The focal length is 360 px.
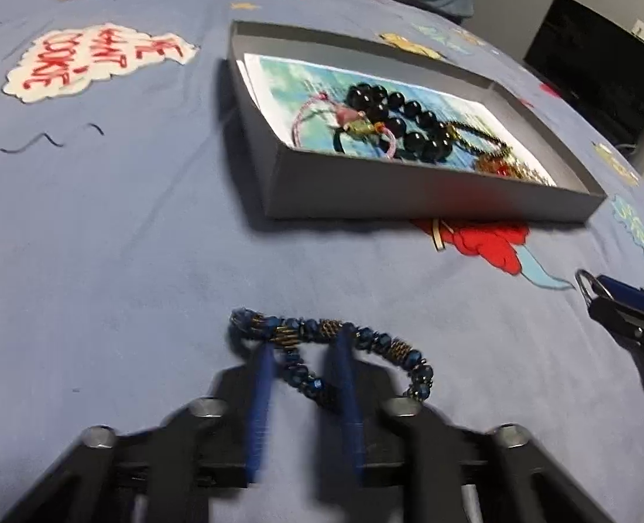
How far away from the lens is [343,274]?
145 millimetres

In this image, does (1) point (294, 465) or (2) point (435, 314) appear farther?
(2) point (435, 314)

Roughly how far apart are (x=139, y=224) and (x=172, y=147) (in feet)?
0.179

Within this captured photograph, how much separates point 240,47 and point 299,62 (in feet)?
0.173

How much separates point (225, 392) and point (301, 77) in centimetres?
24.6

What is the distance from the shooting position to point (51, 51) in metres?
0.186

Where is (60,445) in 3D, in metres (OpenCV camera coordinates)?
(-0.072, 0.052, 0.071)

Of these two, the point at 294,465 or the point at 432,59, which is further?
the point at 432,59

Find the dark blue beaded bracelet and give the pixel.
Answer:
[401,350]

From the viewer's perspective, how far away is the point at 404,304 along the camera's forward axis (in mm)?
143

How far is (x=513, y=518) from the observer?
0.046 metres

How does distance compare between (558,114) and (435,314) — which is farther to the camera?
(558,114)

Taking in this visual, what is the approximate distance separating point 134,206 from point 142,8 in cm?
34.1

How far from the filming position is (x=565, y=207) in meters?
0.220

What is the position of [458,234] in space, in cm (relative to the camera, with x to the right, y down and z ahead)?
(7.3, -1.4, 18.3)

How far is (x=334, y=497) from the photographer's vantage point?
0.289 feet

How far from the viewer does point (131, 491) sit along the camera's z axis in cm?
6.0

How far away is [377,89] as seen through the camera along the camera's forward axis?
0.842 feet
